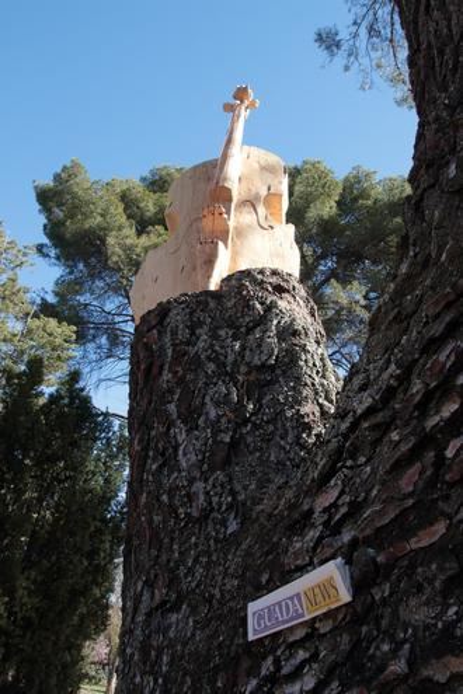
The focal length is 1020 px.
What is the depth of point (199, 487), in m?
2.780
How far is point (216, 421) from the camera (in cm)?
284.8
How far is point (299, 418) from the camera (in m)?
2.859
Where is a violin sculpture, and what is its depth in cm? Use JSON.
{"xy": [220, 220], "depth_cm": 329.1}
